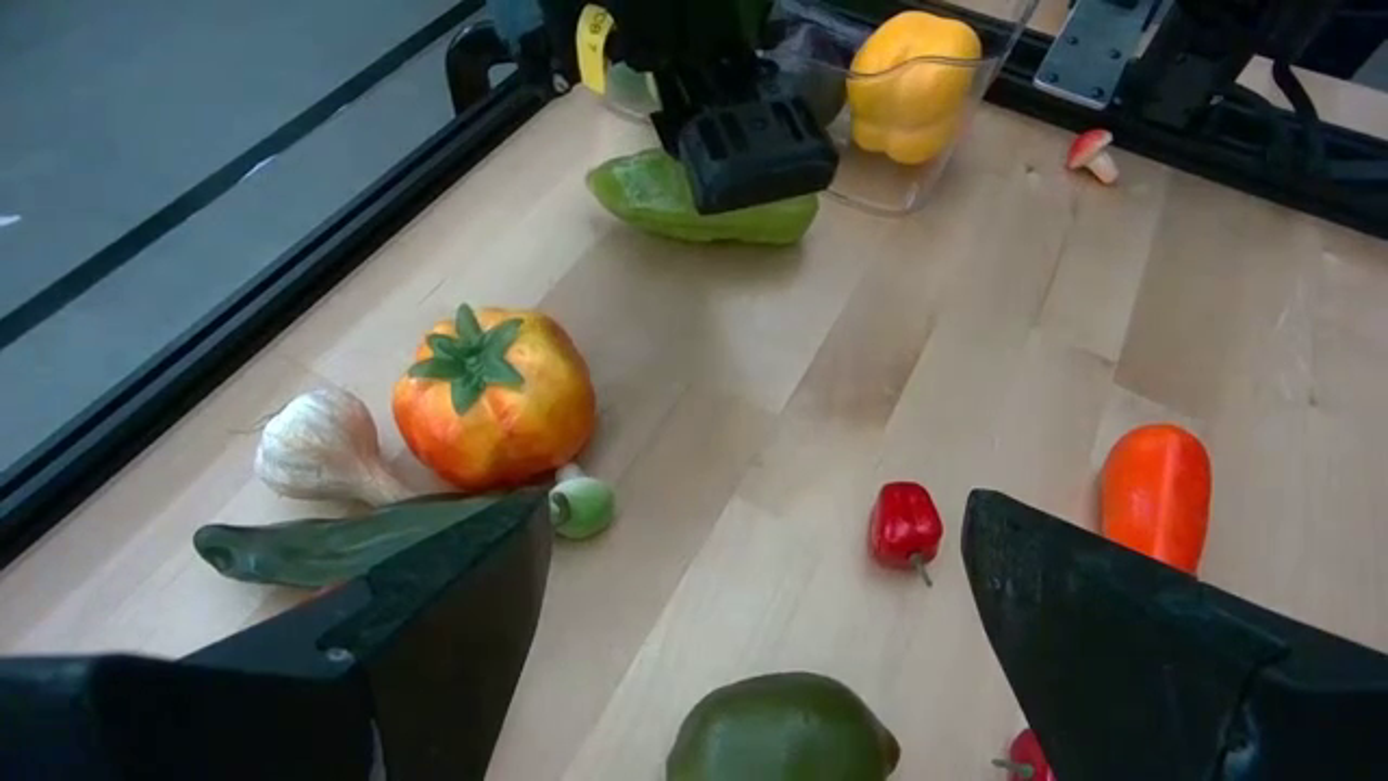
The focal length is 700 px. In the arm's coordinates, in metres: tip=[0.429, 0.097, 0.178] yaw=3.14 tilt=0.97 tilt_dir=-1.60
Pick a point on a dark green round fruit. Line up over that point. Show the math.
Dark green round fruit: at (784, 727)
Spot straight below the gripper: (714, 718)
Error right in the picture ~ 0.022 m
Error up in the picture ~ -0.005 m
Picture right, in the arm's axes = (cos(yaw), sin(yaw)) = (cos(3.14), sin(3.14)) = (-1.000, 0.002)
Picture up, in the arm's axes = (-sin(yaw), cos(yaw)) = (-0.002, -1.000)
Move = error right * picture right + error up * picture up = 0.022 * (-1.000, 0.002) + (-0.005) * (-0.002, -1.000) = (-0.022, 0.005) m
New position = tip + move = (0.429, 0.097) + (-0.022, 0.005) = (0.407, 0.102) m
Length of the move = sqrt((-0.022)**2 + 0.005**2) = 0.023 m
Lined up already (within 0.02 m)? 0.023 >= 0.02, so no
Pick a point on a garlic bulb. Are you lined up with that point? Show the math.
Garlic bulb: at (322, 443)
Spot straight below the gripper: (714, 718)
Error right in the picture ~ -0.156 m
Error up in the picture ~ 0.100 m
Picture right, in the arm's axes = (cos(yaw), sin(yaw)) = (cos(3.14), sin(3.14)) = (-1.000, 0.002)
Picture up, in the arm's axes = (-sin(yaw), cos(yaw)) = (-0.002, -1.000)
Move = error right * picture right + error up * picture up = -0.156 * (-1.000, 0.002) + 0.100 * (-0.002, -1.000) = (0.156, -0.100) m
New position = tip + move = (0.429, 0.097) + (0.156, -0.100) = (0.585, -0.003) m
Length of the move = sqrt(0.156**2 + (-0.100)**2) = 0.185 m
Lined up (within 0.02 m)? 0.185 >= 0.02, so no
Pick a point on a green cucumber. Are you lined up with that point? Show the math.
Green cucumber: at (326, 541)
Spot straight below the gripper: (714, 718)
Error right in the picture ~ -0.147 m
Error up in the picture ~ 0.062 m
Picture right, in the arm's axes = (cos(yaw), sin(yaw)) = (cos(3.14), sin(3.14)) = (-1.000, 0.002)
Picture up, in the arm's axes = (-sin(yaw), cos(yaw)) = (-0.002, -1.000)
Move = error right * picture right + error up * picture up = -0.147 * (-1.000, 0.002) + 0.062 * (-0.002, -1.000) = (0.147, -0.062) m
New position = tip + move = (0.429, 0.097) + (0.147, -0.062) = (0.576, 0.035) m
Length of the move = sqrt(0.147**2 + (-0.062)**2) = 0.160 m
Lined up (within 0.02 m)? 0.160 >= 0.02, so no
